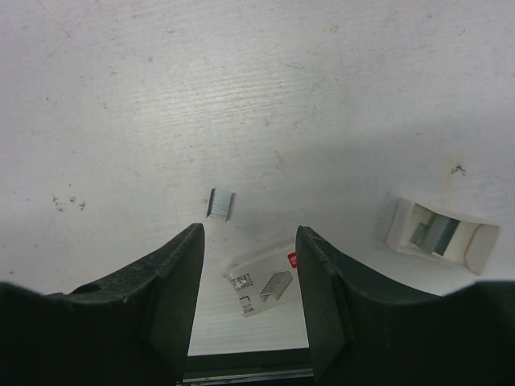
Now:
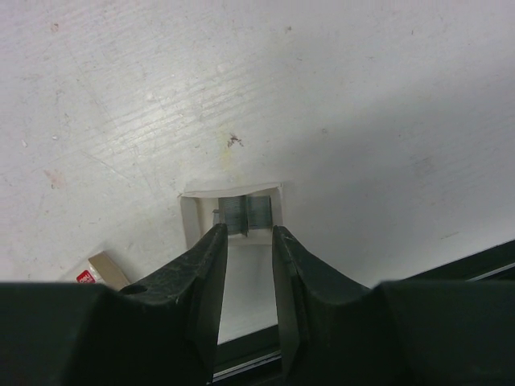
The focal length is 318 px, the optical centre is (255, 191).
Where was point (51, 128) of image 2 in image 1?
[296, 115]
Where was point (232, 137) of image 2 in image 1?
[458, 166]
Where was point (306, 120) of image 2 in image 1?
out of view
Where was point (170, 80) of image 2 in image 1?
[420, 102]
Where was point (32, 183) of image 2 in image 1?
[259, 159]
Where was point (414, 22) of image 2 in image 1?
out of view
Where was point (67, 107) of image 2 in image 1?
[318, 100]
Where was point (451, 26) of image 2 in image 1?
out of view
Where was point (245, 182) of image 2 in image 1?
[455, 207]
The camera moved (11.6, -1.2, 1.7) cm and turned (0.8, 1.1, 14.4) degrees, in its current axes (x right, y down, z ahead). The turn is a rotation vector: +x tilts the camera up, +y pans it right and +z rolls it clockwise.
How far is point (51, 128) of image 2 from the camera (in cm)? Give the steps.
In image 1: (296, 115)
Lens distortion: small
Corrected for the turn = (296, 115) rotated by (-0.8, -1.1, -14.4) degrees = (270, 113)
Shift in x = 270 - 51 = 219 px
Pixels from centre = 270 - 255 = 15 px
Depth = (focal length × move right - pixels from centre × move ahead) / shift = (318 × 11.6 - 15 × 1.7) / 219 = (3688.8 - 25.5) / 219 = 3663.3 / 219 = 16.7 cm
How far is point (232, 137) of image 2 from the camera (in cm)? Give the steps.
In image 1: (458, 166)
Lens distortion: small
Corrected for the turn = (458, 166) rotated by (-0.8, -1.1, -14.4) degrees = (437, 122)
Shift in x = 437 - 232 = 205 px
Pixels from centre = 437 - 255 = 182 px
Depth = (focal length × move right - pixels from centre × move ahead) / shift = (318 × 11.6 - 182 × 1.7) / 205 = (3688.8 - 309.4) / 205 = 3379.4 / 205 = 16.5 cm
